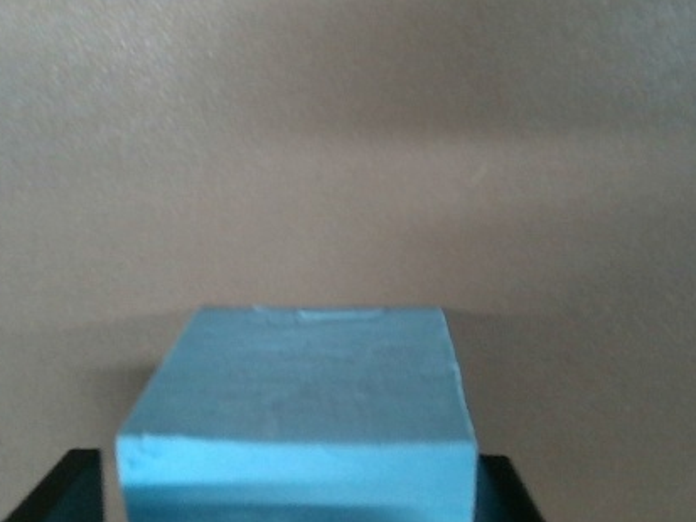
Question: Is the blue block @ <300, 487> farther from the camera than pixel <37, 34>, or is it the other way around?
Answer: pixel <37, 34>

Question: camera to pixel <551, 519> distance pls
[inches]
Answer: 6.6

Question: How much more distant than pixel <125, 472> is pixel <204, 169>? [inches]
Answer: 1.7

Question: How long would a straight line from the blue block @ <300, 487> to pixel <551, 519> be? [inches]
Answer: 3.7

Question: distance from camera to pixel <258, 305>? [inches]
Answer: 6.0

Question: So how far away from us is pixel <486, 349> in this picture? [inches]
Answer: 6.1

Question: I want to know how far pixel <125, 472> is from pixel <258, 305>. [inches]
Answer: 2.3

